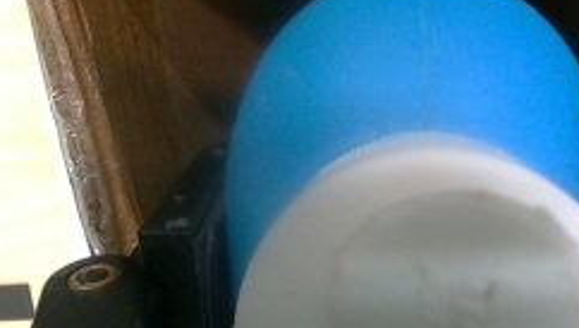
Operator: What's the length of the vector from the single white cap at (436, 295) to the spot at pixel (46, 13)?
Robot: 3 in
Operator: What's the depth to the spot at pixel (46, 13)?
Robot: 3 in
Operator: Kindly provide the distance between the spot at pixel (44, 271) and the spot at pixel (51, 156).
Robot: 3 in
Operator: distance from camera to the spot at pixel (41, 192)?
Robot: 12 in
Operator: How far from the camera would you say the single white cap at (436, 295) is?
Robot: 2 in
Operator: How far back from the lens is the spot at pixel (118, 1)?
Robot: 3 in
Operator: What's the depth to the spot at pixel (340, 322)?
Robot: 2 in
